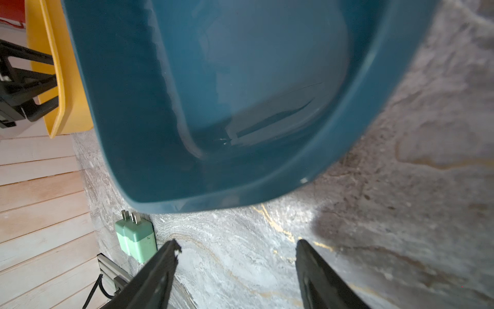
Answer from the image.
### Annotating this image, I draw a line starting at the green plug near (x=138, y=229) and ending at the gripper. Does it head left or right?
right

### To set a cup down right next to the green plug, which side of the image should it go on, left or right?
left

